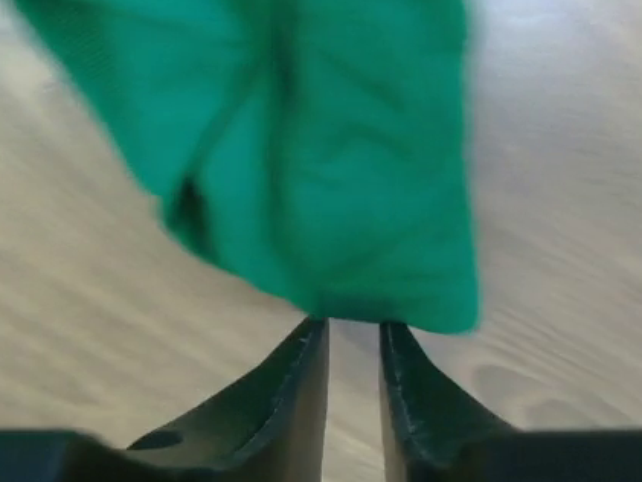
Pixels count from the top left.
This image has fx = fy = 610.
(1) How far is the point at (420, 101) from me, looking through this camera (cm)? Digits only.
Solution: 13.1
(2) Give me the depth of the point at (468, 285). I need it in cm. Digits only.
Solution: 15.3
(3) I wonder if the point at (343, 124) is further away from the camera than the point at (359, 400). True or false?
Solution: False.
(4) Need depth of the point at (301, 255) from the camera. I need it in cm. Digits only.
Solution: 14.6
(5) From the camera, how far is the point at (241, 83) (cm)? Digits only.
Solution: 13.1
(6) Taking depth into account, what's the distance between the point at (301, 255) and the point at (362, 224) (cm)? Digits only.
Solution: 1.7
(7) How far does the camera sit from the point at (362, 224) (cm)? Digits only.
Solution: 14.2
